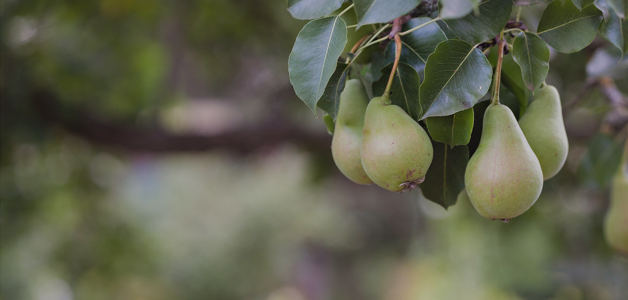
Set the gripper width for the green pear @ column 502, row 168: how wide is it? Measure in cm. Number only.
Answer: 5.6
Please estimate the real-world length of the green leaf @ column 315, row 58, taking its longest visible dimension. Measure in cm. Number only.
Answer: 6.5
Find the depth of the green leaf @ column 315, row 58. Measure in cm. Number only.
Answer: 38.9
